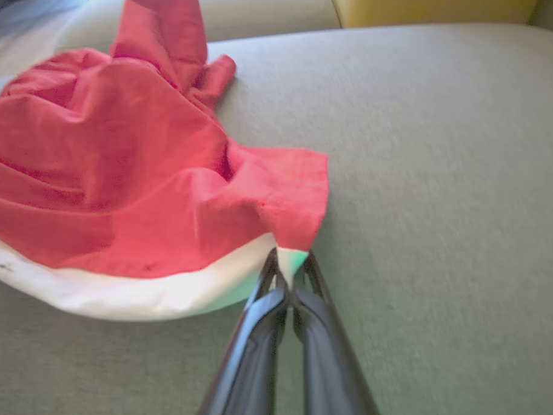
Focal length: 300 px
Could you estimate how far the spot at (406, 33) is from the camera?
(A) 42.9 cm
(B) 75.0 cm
A

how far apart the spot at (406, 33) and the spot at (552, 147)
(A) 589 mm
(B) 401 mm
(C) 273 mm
C

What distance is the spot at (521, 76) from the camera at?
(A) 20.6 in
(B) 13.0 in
B

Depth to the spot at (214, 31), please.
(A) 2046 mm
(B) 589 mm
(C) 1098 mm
B

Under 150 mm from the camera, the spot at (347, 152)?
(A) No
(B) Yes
A

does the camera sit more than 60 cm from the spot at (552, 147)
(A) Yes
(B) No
B

